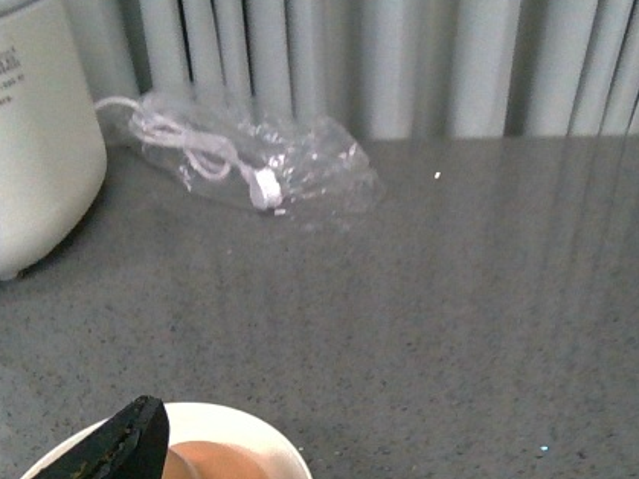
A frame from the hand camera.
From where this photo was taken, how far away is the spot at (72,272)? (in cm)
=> about 44.2 centimeters
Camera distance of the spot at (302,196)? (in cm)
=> about 50.2 centimeters
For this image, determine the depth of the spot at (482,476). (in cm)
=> about 27.7 centimeters
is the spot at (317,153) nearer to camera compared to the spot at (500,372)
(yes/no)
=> no
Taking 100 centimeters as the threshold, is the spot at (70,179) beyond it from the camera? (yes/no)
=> no
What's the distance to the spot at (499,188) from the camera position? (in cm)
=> about 54.5 centimeters
